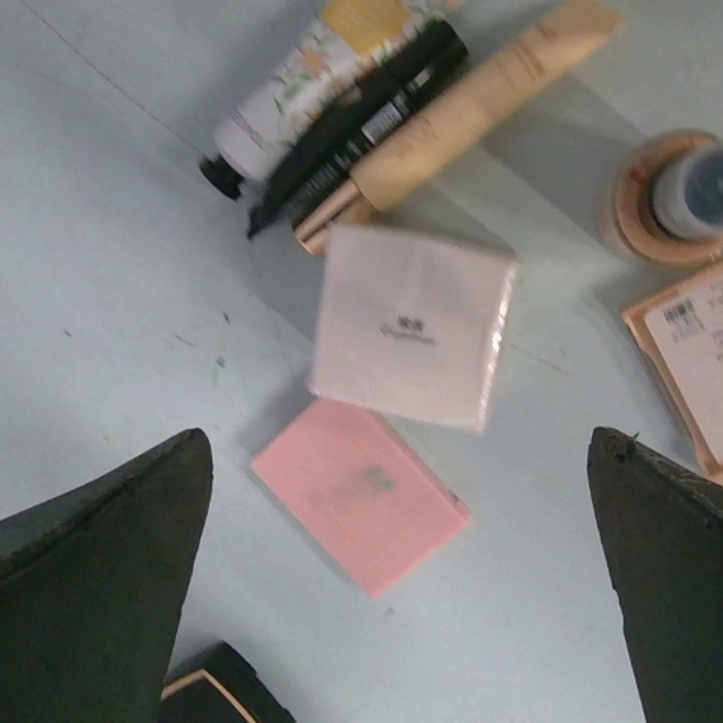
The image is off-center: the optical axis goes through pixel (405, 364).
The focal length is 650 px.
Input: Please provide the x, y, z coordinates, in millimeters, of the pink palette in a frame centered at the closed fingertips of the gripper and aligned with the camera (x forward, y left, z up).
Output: (101, 16, -33)
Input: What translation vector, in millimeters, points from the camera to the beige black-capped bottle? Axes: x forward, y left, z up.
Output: (133, -58, 35)
